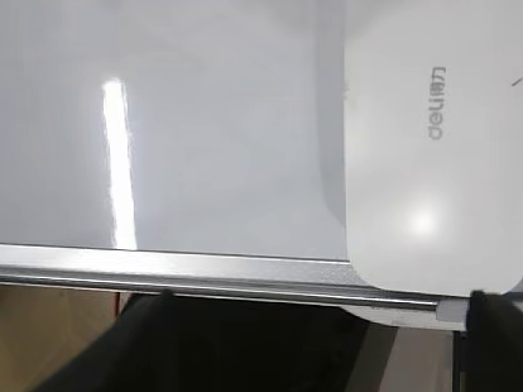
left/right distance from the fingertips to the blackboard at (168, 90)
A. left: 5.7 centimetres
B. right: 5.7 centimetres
A.
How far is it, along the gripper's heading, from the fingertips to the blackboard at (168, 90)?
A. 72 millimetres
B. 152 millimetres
B.
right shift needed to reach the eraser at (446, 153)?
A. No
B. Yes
B.
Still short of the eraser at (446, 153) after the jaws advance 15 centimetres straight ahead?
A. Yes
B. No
B.
